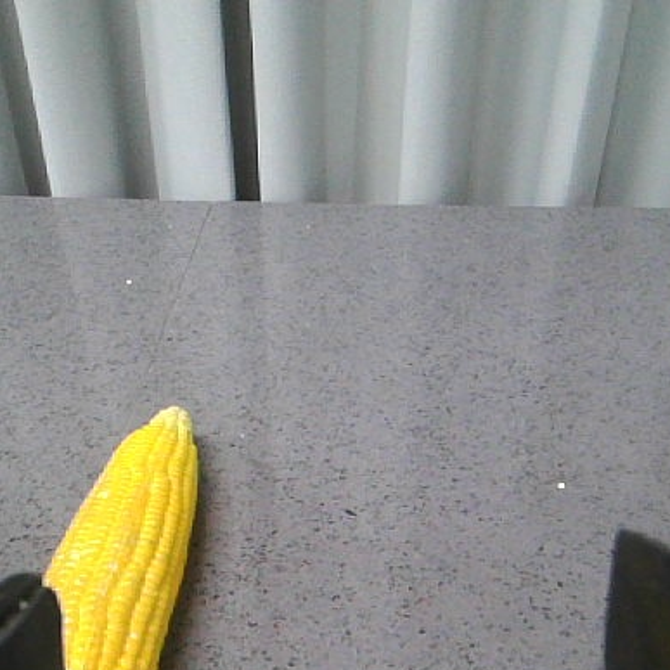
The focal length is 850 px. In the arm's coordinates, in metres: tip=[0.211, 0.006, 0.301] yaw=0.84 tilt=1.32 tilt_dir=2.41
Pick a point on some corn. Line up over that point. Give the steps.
Corn: pixel (115, 570)
Going straight down, the gripper lands: below the picture
Offset right in the picture ≈ -0.087 m
Offset up in the picture ≈ 0.146 m
Picture right, in the arm's axes = (cos(yaw), sin(yaw)) = (cos(0.84), sin(0.84)) = (0.667, 0.745)
Picture up, in the arm's axes = (-sin(yaw), cos(yaw)) = (-0.745, 0.667)
Move = offset right × picture right + offset up × picture up = -0.087 × (0.667, 0.745) + 0.146 × (-0.745, 0.667) = (-0.167, 0.033) m
Goal = tip + move = (0.211, 0.006) + (-0.167, 0.033) = (0.044, 0.039) m
Distance to move = √((-0.167)² + 0.033²) = 0.170 m
Lined up before moving (within 0.02 m)? 0.170 ≥ 0.02, so no
